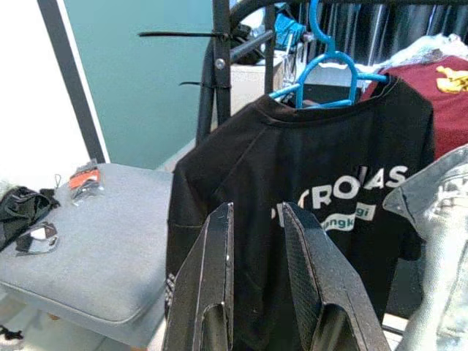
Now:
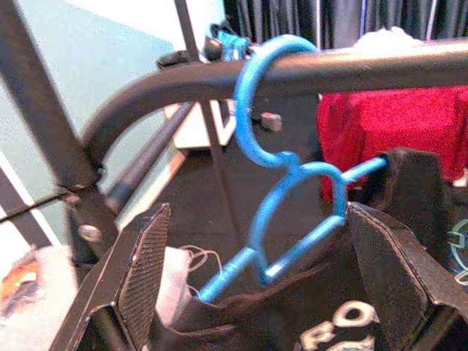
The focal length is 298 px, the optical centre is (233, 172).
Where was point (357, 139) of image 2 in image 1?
hidden
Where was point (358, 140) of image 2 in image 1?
hidden
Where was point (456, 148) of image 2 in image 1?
out of view
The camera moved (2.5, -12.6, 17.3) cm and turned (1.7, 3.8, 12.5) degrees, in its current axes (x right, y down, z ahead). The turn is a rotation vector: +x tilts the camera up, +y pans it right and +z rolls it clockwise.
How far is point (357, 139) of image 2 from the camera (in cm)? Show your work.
Match in image 1: hidden, so can't triangulate
Depth by eye ~ 124.2 cm
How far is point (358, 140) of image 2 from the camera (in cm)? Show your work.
Match in image 1: hidden, so can't triangulate
Depth by eye ~ 124.0 cm
